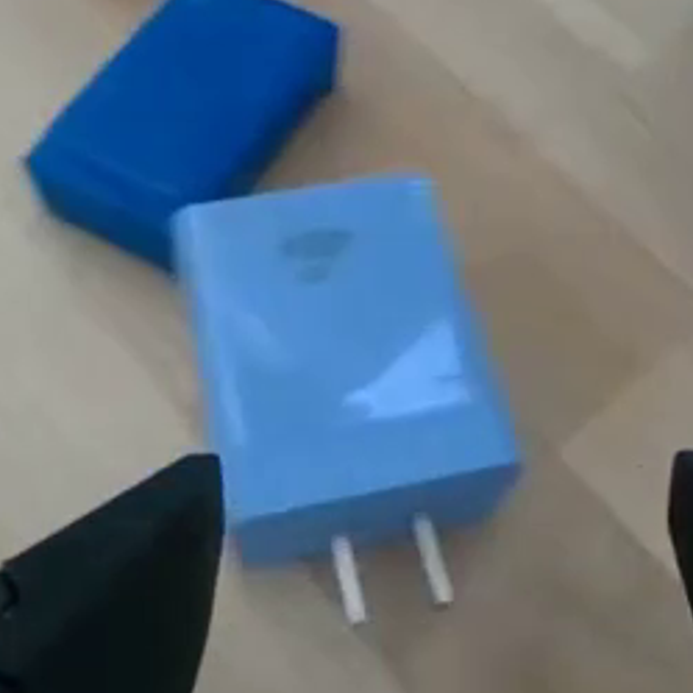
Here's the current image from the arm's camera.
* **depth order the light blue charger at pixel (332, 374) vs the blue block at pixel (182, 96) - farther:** blue block
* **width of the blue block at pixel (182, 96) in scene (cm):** 3.7
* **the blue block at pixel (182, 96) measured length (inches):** 2.5
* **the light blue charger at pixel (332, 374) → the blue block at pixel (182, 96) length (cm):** 7.1
